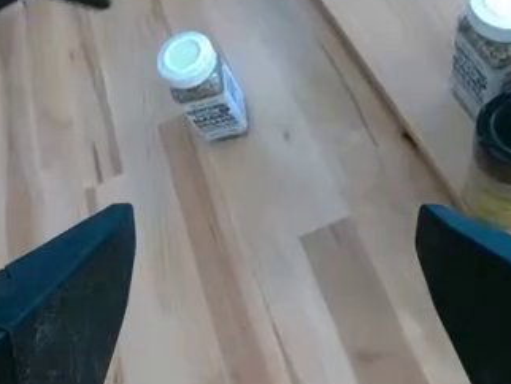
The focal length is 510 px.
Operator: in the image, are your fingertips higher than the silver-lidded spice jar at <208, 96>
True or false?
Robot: false
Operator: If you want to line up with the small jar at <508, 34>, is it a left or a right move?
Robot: right
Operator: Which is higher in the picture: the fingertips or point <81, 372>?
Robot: the fingertips
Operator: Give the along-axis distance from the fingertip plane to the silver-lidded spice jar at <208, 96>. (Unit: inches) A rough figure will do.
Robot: 11 inches
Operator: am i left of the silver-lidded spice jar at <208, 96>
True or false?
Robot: false
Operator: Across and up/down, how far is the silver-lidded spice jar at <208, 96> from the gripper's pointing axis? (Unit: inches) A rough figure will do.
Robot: left by 1 inch and down by 2 inches
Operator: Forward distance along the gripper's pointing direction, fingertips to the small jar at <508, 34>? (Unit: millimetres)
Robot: 179 millimetres
